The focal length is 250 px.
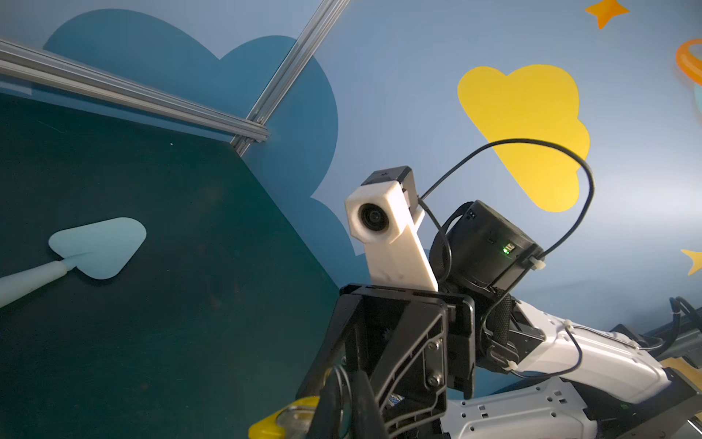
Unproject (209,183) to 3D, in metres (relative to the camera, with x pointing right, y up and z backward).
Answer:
(-0.298, 0.128, -0.542)

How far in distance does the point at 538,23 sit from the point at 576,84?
135 millimetres

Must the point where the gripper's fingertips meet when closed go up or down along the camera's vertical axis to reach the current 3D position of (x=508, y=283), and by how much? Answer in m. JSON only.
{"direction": "up", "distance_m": 0.022}

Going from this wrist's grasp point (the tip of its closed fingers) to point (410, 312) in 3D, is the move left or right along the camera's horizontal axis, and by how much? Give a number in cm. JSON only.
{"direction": "right", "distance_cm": 4.1}

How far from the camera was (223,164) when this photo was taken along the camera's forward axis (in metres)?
0.622

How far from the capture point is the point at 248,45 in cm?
52.5

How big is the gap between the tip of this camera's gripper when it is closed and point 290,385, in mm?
366

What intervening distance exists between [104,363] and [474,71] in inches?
30.16

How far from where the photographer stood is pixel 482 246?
200 millimetres

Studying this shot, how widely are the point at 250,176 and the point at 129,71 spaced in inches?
11.65

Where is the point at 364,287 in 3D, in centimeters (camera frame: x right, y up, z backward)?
(1.6, -3.1, -19.3)

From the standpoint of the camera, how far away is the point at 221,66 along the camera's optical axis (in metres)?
0.523

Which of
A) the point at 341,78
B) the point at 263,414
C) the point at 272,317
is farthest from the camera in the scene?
the point at 341,78

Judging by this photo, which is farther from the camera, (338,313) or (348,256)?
(348,256)

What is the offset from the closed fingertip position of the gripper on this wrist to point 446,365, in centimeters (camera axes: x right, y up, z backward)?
(6.2, -1.6, -5.2)

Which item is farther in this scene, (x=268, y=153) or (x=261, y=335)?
(x=268, y=153)

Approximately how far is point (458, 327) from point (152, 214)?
18.30 inches

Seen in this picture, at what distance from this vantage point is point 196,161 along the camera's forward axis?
1.815 ft

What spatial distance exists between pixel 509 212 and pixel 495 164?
10.8cm

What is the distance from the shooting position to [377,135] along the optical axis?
2.052 ft

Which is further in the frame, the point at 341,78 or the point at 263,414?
the point at 341,78

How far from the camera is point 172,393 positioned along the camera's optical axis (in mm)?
288

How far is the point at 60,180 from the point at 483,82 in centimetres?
75.7

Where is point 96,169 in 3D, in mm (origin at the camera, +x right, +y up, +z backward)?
(-378, 110, -375)

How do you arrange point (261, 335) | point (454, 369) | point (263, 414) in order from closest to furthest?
1. point (454, 369)
2. point (263, 414)
3. point (261, 335)

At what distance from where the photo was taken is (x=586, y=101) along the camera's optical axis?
490mm

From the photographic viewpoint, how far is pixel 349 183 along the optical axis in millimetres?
677
